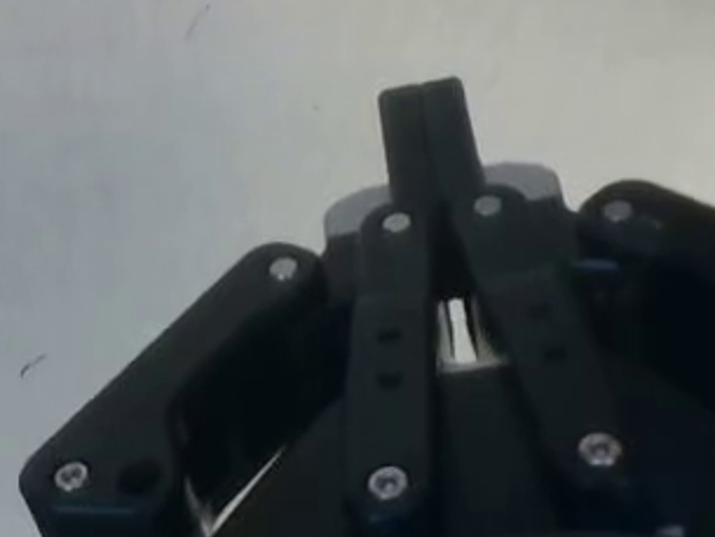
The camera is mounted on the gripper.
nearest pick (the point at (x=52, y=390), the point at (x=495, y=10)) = the point at (x=495, y=10)
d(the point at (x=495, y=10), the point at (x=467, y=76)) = 0.026 m
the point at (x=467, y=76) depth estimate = 0.506 m
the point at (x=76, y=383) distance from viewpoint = 0.595 m
